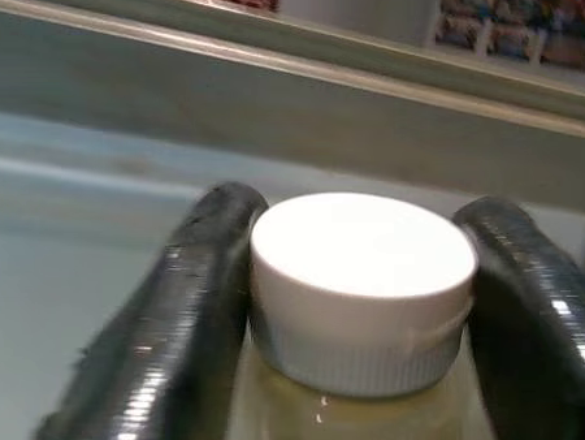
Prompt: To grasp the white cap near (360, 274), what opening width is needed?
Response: About 1.2 in.

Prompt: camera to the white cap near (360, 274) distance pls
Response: Depth: 2.9 in.

